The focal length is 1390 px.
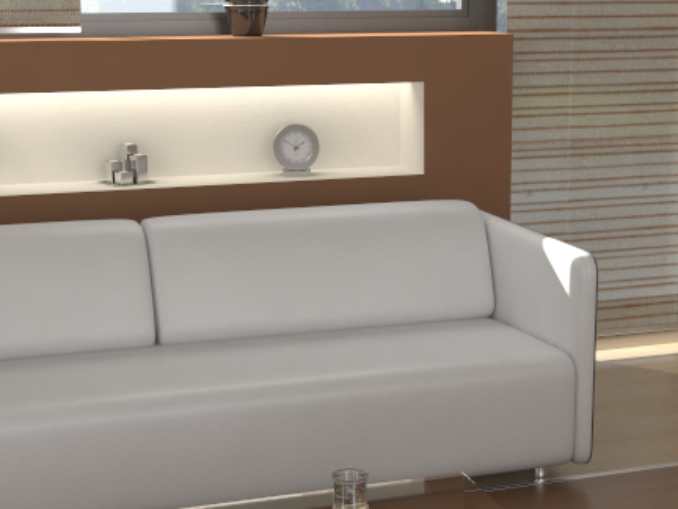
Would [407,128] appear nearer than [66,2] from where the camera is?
No

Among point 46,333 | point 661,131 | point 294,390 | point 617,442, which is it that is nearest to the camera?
point 294,390

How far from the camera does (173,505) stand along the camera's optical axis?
3.53 m

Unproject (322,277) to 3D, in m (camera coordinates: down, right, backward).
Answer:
(0.07, -0.05, -4.16)

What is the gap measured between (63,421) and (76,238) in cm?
75

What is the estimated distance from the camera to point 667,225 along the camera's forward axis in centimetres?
526

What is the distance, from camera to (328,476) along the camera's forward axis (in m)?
3.64

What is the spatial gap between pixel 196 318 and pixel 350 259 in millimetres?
499

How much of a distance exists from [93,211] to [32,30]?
586 millimetres

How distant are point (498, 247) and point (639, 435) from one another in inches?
29.2

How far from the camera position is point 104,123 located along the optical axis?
4753 mm

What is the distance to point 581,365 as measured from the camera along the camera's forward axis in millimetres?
3810

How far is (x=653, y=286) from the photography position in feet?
17.4

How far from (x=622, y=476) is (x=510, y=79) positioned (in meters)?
1.58

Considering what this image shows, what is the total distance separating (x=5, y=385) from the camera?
3615mm

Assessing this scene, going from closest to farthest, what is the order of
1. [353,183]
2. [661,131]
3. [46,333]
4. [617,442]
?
[46,333] → [617,442] → [353,183] → [661,131]

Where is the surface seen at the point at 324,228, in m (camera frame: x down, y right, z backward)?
(-0.08, -0.04, -4.21)

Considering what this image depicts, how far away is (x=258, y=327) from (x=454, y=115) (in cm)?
120

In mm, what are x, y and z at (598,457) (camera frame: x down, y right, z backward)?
(607, 777, -4098)

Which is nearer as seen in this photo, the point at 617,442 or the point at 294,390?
the point at 294,390

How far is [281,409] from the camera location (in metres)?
3.56

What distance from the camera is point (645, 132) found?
16.9ft

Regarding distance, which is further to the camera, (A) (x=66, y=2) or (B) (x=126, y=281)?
(A) (x=66, y=2)
